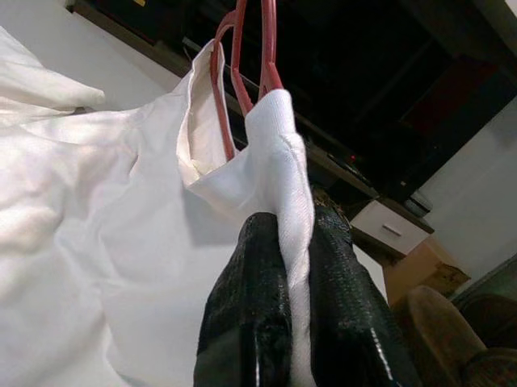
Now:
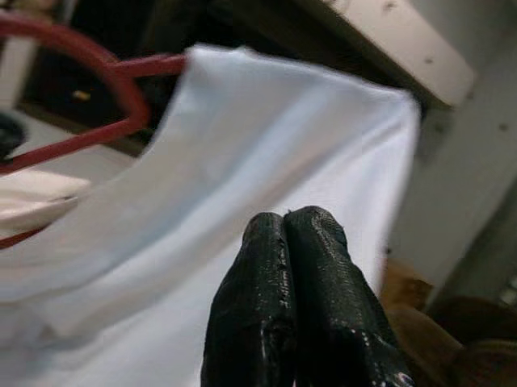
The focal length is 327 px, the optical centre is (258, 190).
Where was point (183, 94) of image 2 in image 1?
moved
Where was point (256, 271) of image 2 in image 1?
on the gripper
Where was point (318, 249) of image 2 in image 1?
on the gripper
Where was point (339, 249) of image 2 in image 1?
on the gripper
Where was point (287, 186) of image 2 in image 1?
hidden
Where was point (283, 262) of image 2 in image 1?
on the gripper
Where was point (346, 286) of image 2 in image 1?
on the gripper
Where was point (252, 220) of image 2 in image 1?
on the gripper
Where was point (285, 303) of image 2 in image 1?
on the gripper
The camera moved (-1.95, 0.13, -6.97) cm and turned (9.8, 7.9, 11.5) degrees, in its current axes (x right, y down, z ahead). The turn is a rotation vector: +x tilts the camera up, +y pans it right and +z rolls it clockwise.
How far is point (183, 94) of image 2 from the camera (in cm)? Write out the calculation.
Match in image 1: it moved, so can't triangulate
Estimated depth: about 14.7 cm
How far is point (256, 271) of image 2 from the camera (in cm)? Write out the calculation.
Match in image 1: it moves with the camera, so can't triangulate
Estimated depth: about 6.3 cm
